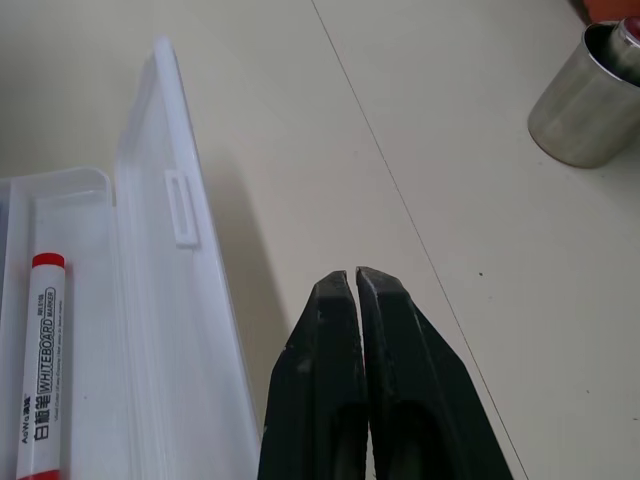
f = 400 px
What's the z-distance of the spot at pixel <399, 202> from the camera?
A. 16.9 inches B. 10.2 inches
B. 10.2 inches
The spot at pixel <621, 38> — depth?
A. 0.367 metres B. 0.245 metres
B. 0.245 metres
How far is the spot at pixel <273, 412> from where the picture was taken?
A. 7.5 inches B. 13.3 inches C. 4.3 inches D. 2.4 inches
D. 2.4 inches
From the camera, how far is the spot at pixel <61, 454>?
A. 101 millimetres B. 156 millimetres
B. 156 millimetres
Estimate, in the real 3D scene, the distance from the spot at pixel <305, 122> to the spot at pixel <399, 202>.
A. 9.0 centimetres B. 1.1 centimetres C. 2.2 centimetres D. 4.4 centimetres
A. 9.0 centimetres
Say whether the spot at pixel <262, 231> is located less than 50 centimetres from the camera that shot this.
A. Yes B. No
A. Yes
